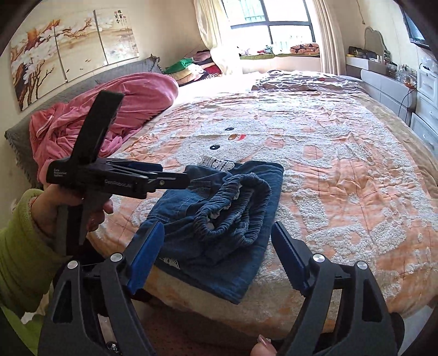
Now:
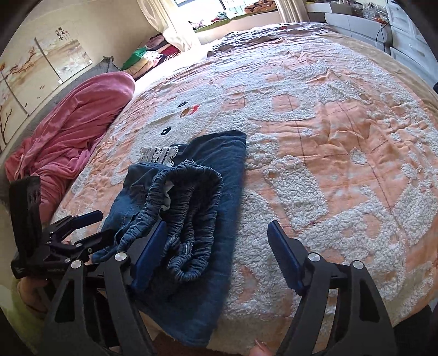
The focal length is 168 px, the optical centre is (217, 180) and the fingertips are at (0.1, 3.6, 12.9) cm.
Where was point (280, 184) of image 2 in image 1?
[301, 204]
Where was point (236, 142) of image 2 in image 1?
[278, 172]
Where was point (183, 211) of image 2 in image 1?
[245, 203]
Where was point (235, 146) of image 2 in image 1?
[277, 174]
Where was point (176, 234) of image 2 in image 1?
[239, 216]
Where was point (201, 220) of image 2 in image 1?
[254, 211]
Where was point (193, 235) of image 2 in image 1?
[249, 219]
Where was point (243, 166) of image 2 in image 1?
[280, 188]
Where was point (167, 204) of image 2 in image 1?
[236, 195]
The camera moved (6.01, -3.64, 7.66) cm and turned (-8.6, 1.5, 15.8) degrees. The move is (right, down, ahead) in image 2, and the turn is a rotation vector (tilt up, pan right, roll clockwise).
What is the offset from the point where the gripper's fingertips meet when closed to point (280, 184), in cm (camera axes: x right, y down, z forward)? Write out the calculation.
Match in image 1: (301, 204)
Lens distortion: noticeable, but triangulation still works here
With the camera's turn undone = (301, 204) rotated by (8.6, -1.5, -15.8) degrees = (295, 156)
Disparity in y = 156 - 184 = -28 px
Pixels from centre = 156 - 180 = -24 px
Depth = (focal length * move down - pixels from centre * move ahead) / disparity = (168 * (-3.64) - (-24) * 7.66) / (-28) = (-611.52 - (-183.84)) / (-28) = -427.68 / (-28) = 15.3 cm
Right of the camera ≈ 6.0 cm
Down from the camera ≈ 0.4 cm
Offset = (right, down, depth) - fingertips = (6.0, 0.4, 15.3) - (0.1, 3.6, 12.9) = (5.9, -3.2, 2.4) cm
Between the fingers? no
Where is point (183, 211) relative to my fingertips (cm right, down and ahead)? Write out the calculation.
Match in image 1: (245, 203)
Lens distortion: small
With the camera's turn undone = (245, 203) rotated by (8.6, -1.5, -15.8) degrees = (242, 170)
Disparity in x = 242 - 183 = 59 px
Pixels from centre = 242 - 217 = 25 px
Depth = (focal length * move right - pixels from centre * move ahead) / disparity = (168 * 6.01 - 25 * 7.66) / 59 = (1009.68 - 191.5) / 59 = 818.18 / 59 = 13.9 cm
Right of the camera ≈ -2.9 cm
Down from the camera ≈ 2.7 cm
Offset = (right, down, depth) - fingertips = (-2.9, 2.7, 13.9) - (0.1, 3.6, 12.9) = (-3.0, -0.9, 1.0) cm
Between the fingers? maybe
